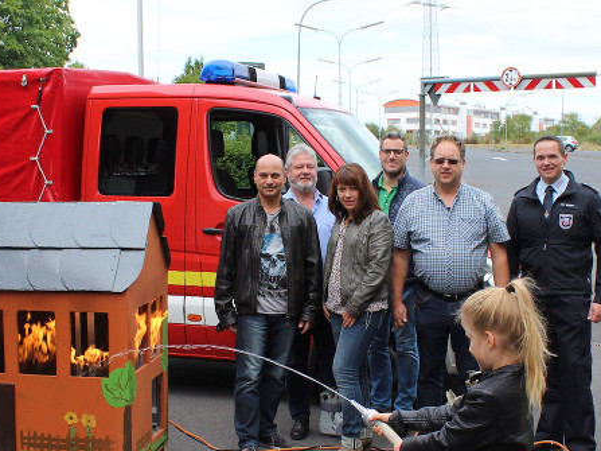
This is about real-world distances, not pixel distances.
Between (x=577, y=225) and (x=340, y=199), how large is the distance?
1442mm

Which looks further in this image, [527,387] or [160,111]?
[160,111]

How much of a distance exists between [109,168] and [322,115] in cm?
172

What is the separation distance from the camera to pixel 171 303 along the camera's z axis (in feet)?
21.4

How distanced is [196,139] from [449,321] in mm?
2481

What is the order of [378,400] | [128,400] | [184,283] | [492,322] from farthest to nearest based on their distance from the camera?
[184,283] → [378,400] → [128,400] → [492,322]

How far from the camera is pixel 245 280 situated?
536cm

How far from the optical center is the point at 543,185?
5.36 meters

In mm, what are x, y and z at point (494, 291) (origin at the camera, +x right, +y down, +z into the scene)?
(625, 213, 2763)

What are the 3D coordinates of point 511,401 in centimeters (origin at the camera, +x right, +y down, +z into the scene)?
(67, 56, 270)

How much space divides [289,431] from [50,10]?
47.7 metres

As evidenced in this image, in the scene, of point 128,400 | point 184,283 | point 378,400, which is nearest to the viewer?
point 128,400

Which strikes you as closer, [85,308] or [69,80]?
[85,308]

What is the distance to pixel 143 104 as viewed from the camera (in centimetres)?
662

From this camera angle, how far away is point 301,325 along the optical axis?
5.49 metres

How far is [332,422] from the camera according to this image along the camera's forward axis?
5.85 metres

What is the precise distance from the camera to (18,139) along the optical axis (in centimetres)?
662

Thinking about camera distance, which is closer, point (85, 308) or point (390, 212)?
point (85, 308)

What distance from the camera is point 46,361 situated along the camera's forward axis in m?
4.66

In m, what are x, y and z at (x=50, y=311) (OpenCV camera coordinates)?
(-1.34, 0.46, 4.59)

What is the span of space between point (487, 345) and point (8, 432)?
9.70 feet

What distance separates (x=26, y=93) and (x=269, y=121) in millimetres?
1869

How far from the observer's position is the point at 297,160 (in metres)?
5.70
